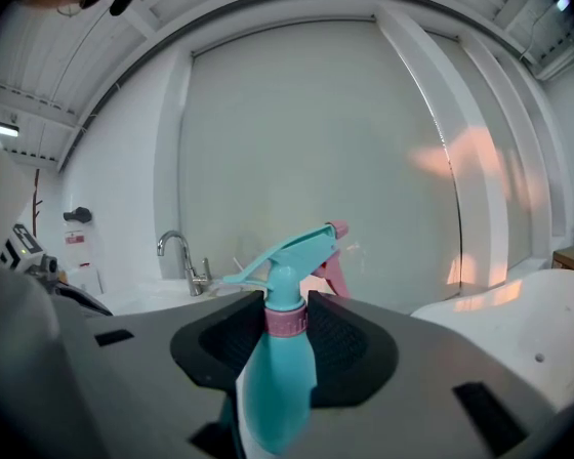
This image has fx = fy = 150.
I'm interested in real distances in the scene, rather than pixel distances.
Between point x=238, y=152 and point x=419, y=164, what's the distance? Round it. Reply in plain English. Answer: Measured in 3D, the distance from point x=238, y=152 to point x=419, y=164 is 0.94 metres.
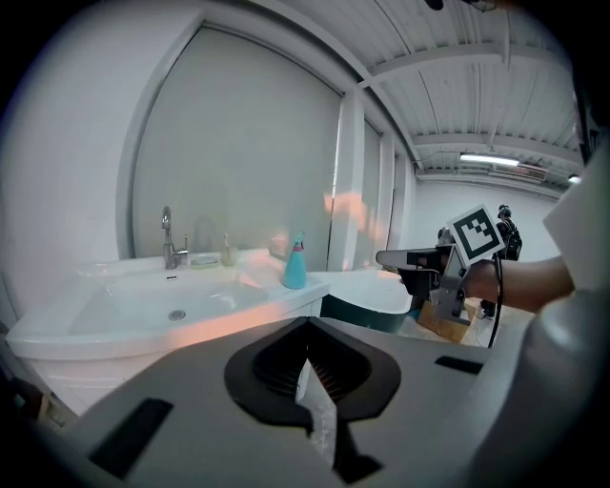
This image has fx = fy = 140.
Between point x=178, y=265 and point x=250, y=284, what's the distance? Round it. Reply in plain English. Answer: Measured in 3D, the distance from point x=178, y=265 to point x=250, y=284 is 0.36 metres.
